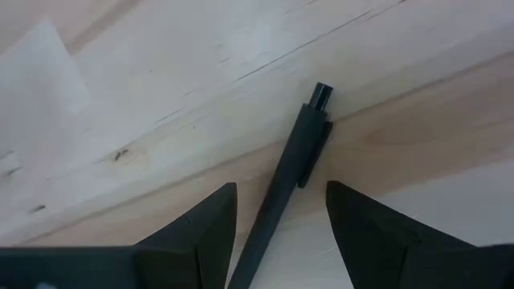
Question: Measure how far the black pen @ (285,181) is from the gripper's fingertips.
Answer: About 0.6 cm.

